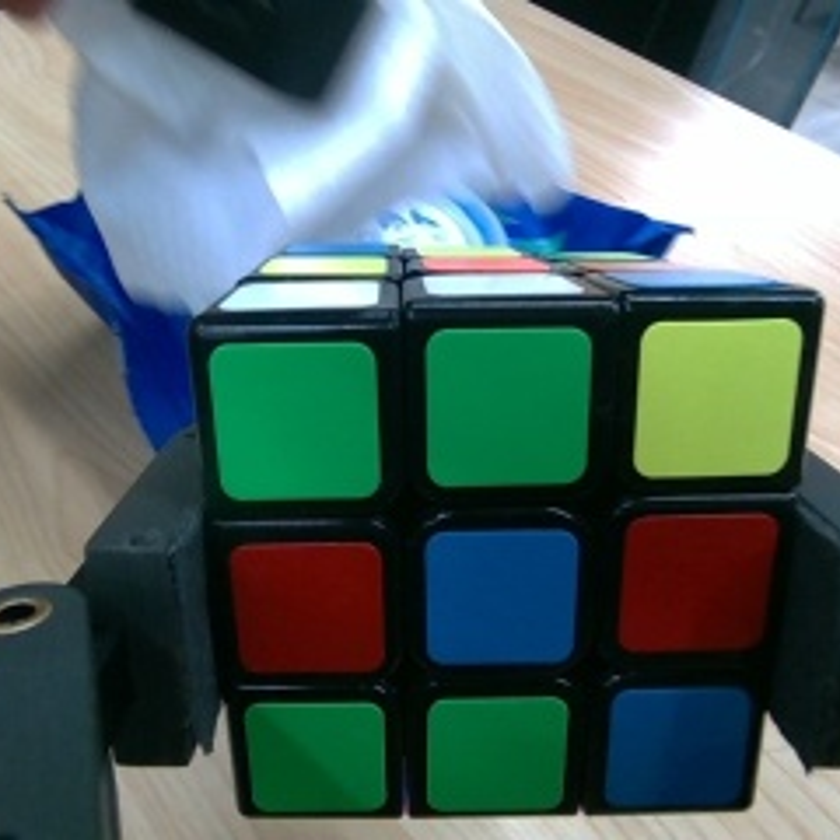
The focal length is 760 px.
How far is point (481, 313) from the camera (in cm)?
6.9
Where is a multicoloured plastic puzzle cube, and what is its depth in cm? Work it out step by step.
Pixel: (502, 425)
Edges: (208, 532), (785, 532)
Span in the image = 785 − 208 = 577 px
Real span ≈ 5.7 cm
Depth = focal length × real span / span in the image = 760 × 5.7 / 577 = 7.5 cm
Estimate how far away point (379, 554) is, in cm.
7.5
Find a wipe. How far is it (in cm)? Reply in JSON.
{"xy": [229, 169], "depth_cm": 15.4}
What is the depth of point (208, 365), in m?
0.07
